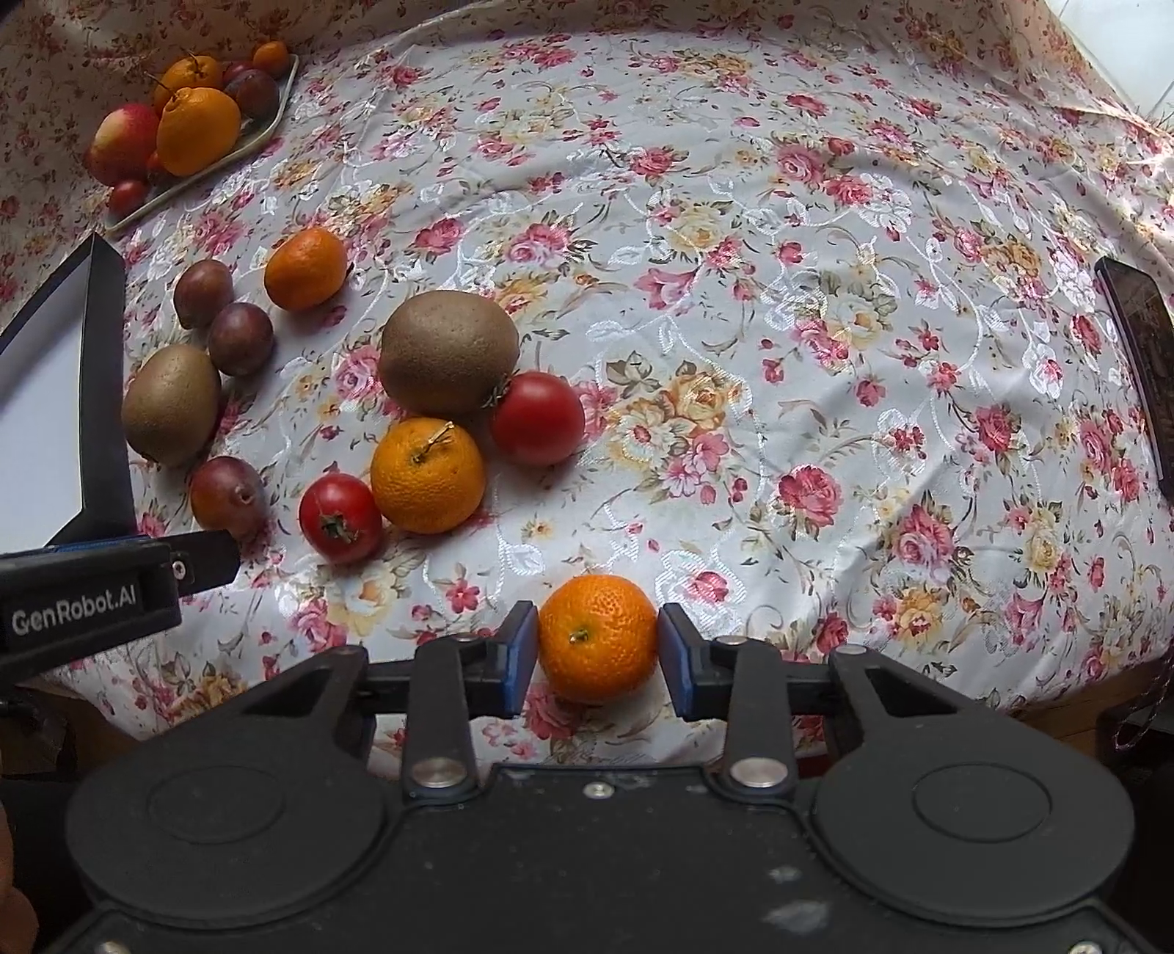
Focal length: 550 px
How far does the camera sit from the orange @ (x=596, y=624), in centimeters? It's about 13.5 centimeters away.
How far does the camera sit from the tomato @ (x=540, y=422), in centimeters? It's about 18.5 centimeters away.
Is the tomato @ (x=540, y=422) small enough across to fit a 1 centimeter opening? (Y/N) N
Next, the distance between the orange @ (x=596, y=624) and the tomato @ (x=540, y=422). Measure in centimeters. approx 7.8 centimeters
